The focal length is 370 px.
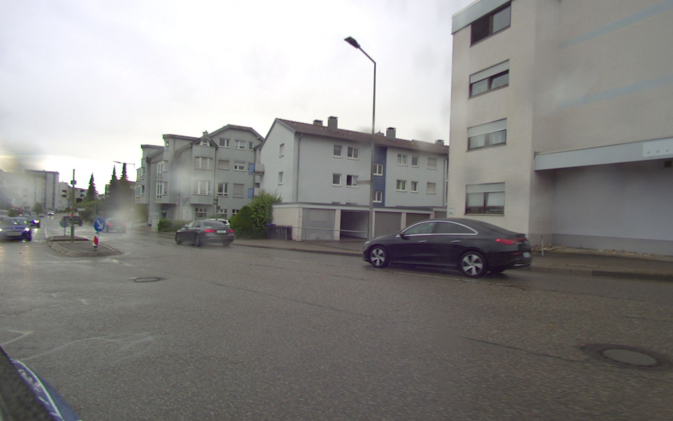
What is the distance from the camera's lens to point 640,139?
1297 cm

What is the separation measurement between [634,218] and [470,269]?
33.2 ft

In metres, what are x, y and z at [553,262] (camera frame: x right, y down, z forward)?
(4.58, 1.07, 7.79)

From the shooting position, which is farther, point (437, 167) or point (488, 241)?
point (437, 167)

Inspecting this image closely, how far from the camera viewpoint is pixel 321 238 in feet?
78.2

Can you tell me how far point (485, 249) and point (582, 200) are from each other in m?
10.6

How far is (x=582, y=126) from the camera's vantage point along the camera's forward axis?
16.1 m

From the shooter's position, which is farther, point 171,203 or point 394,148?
point 171,203

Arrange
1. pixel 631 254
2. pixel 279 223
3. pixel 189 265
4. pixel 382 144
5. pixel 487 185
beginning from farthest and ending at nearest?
pixel 382 144 → pixel 279 223 → pixel 487 185 → pixel 631 254 → pixel 189 265

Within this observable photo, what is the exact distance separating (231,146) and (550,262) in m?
44.1

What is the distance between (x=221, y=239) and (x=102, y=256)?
18.7 ft

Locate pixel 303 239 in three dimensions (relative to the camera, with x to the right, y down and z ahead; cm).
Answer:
(-208, 178, 2327)

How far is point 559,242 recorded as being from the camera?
7.77 metres

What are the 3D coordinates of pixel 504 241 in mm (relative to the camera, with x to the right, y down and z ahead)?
(3851, 689, 8442)

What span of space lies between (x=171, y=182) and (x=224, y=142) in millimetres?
9046

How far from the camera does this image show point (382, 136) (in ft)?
142

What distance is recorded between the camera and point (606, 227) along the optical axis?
15.2 metres

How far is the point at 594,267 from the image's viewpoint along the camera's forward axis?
405 inches

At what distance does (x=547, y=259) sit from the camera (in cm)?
788

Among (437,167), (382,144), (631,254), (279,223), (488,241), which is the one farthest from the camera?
(437,167)

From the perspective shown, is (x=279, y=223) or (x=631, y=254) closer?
(x=631, y=254)

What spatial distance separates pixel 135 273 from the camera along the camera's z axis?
10.0 meters

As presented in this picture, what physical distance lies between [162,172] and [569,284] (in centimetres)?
5016
